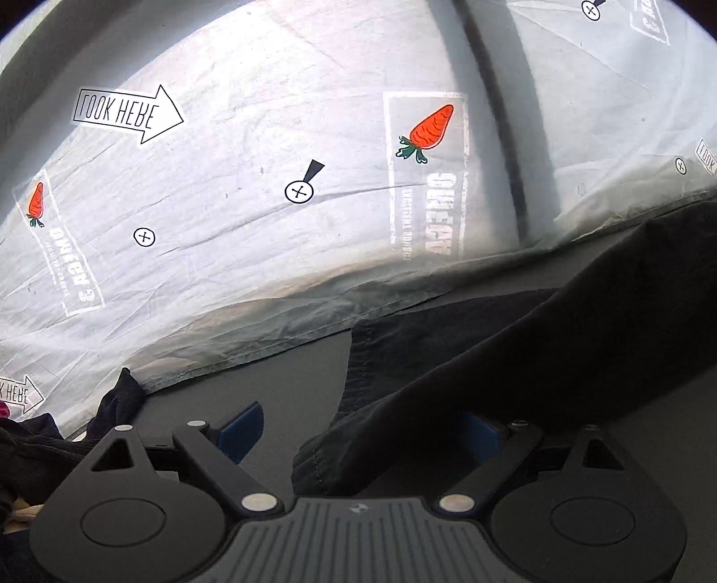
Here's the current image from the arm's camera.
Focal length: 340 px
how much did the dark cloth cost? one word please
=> unknown
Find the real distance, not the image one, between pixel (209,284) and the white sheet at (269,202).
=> ~0.132 m
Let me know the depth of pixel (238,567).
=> ~0.042 m
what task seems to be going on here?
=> it looks like the gripper is handling dark clothing on a table, maybe to fold or sort it.
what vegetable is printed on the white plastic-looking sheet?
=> orange-red carrots with green tops
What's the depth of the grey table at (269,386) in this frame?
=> ~0.341 m
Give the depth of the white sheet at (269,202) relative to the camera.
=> ~0.318 m
